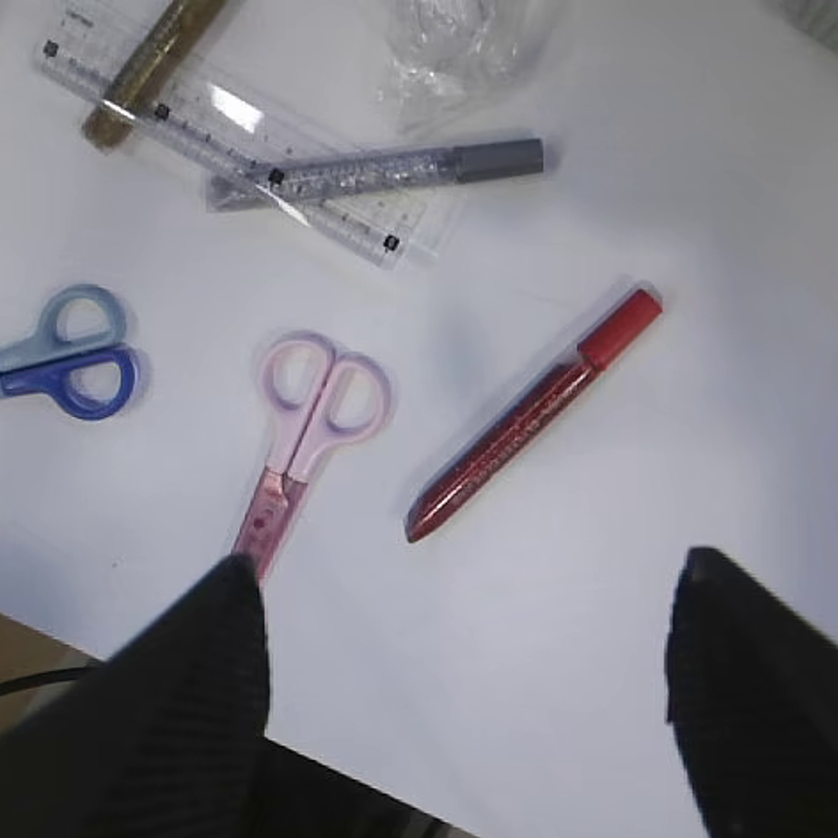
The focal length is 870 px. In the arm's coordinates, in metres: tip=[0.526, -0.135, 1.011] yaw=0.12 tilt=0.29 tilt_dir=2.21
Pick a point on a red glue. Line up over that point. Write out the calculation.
Red glue: pixel (528, 416)
Where the gripper would land: (535, 361)
Gap right in the image ~ -0.002 m
Gap up in the image ~ -0.019 m
Image right, in the arm's axes = (cos(yaw), sin(yaw)) = (cos(0.12), sin(0.12)) = (0.993, 0.120)
Image up, in the arm's axes = (-sin(yaw), cos(yaw)) = (-0.120, 0.993)
Move = gap right * image right + gap up * image up = -0.002 * (0.993, 0.120) + (-0.019) * (-0.120, 0.993) = (0.000, -0.019) m
Target = tip + move = (0.526, -0.135) + (0.000, -0.019) = (0.526, -0.154) m
Distance to move = sqrt(0.000**2 + (-0.019)**2) = 0.019 m
Lined up to begin with (within 0.02 m)? 0.019 < 0.02, so yes
